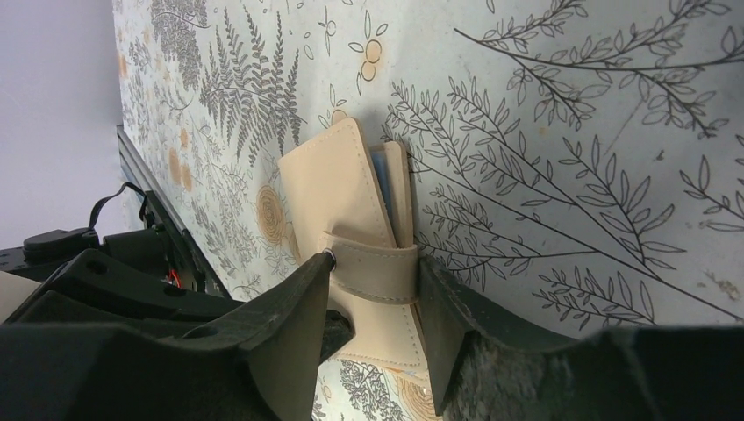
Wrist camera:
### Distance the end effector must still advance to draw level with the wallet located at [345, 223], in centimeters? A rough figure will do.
2

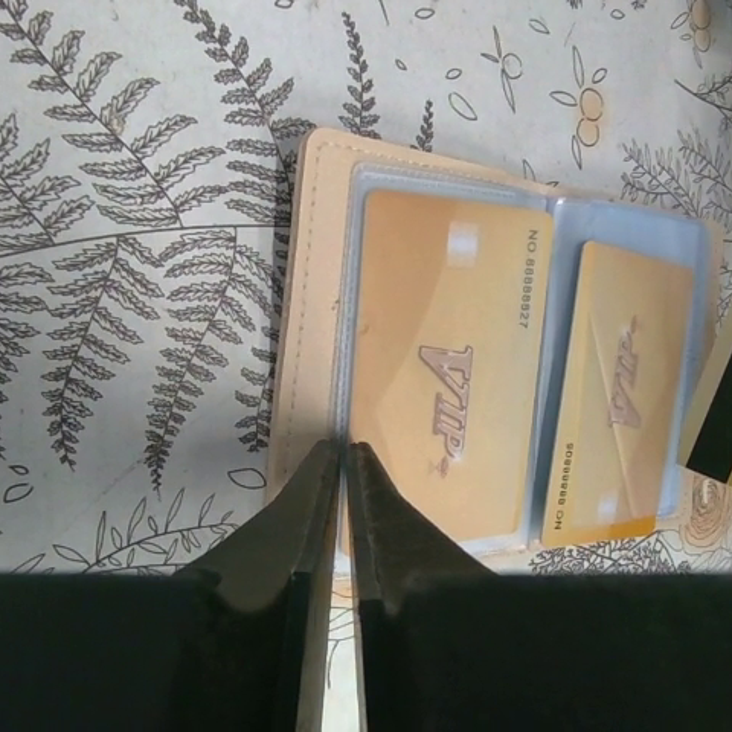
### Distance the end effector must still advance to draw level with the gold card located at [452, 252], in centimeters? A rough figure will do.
4

